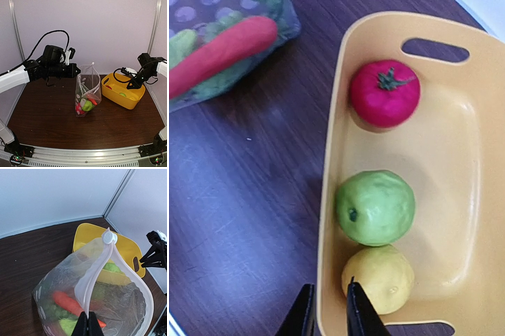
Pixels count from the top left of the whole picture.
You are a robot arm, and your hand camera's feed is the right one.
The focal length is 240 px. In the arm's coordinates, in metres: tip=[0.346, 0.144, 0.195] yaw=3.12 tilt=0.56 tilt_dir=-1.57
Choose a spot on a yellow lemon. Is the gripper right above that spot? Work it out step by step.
Yellow lemon: at (378, 278)
Going straight down, the gripper lands at: (332, 246)
Offset right in the picture ≈ 0.041 m
Offset up in the picture ≈ -0.032 m
Picture right, in the arm's axes = (cos(yaw), sin(yaw)) = (cos(3.12), sin(3.12)) = (-1.000, 0.022)
Picture up, in the arm's axes = (-sin(yaw), cos(yaw)) = (-0.022, -1.000)
Move = offset right · picture right + offset up · picture up = 0.041 · (-1.000, 0.022) + (-0.032) · (-0.022, -1.000) = (-0.040, 0.033) m
Goal = tip + move = (0.346, 0.144) + (-0.040, 0.033) = (0.306, 0.177) m
Length of the move = √((-0.040)² + 0.033²) = 0.052 m
Lined up (within 0.02 m)? 0.052 ≥ 0.02, so no
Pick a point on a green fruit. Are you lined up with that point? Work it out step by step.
Green fruit: at (375, 207)
Going straight down, the gripper lands at: (332, 246)
Offset right in the picture ≈ 0.037 m
Offset up in the picture ≈ 0.035 m
Picture right, in the arm's axes = (cos(yaw), sin(yaw)) = (cos(3.12), sin(3.12)) = (-1.000, 0.022)
Picture up, in the arm's axes = (-sin(yaw), cos(yaw)) = (-0.022, -1.000)
Move = offset right · picture right + offset up · picture up = 0.037 · (-1.000, 0.022) + 0.035 · (-0.022, -1.000) = (-0.038, -0.034) m
Goal = tip + move = (0.346, 0.144) + (-0.038, -0.034) = (0.308, 0.110) m
Length of the move = √((-0.038)² + (-0.034)²) = 0.051 m
Lined up (within 0.02 m)? 0.051 ≥ 0.02, so no
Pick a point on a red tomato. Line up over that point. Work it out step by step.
Red tomato: at (384, 93)
Going straight down, the gripper lands at: (332, 246)
Offset right in the picture ≈ 0.055 m
Offset up in the picture ≈ 0.145 m
Picture right, in the arm's axes = (cos(yaw), sin(yaw)) = (cos(3.12), sin(3.12)) = (-1.000, 0.022)
Picture up, in the arm's axes = (-sin(yaw), cos(yaw)) = (-0.022, -1.000)
Move = offset right · picture right + offset up · picture up = 0.055 · (-1.000, 0.022) + 0.145 · (-0.022, -1.000) = (-0.058, -0.144) m
Goal = tip + move = (0.346, 0.144) + (-0.058, -0.144) = (0.288, 0.000) m
Length of the move = √((-0.058)² + (-0.144)²) = 0.155 m
Lined up already (within 0.02 m)? 0.155 ≥ 0.02, so no
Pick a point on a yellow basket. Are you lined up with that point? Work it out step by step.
Yellow basket: at (492, 211)
Going straight down, the gripper lands at: (332, 246)
Offset right in the picture ≈ 0.195 m
Offset up in the picture ≈ 0.019 m
Picture right, in the arm's axes = (cos(yaw), sin(yaw)) = (cos(3.12), sin(3.12)) = (-1.000, 0.022)
Picture up, in the arm's axes = (-sin(yaw), cos(yaw)) = (-0.022, -1.000)
Move = offset right · picture right + offset up · picture up = 0.195 · (-1.000, 0.022) + 0.019 · (-0.022, -1.000) = (-0.195, -0.015) m
Goal = tip + move = (0.346, 0.144) + (-0.195, -0.015) = (0.151, 0.129) m
Length of the move = √((-0.195)² + (-0.015)²) = 0.196 m
Lined up (within 0.02 m)? 0.196 ≥ 0.02, so no
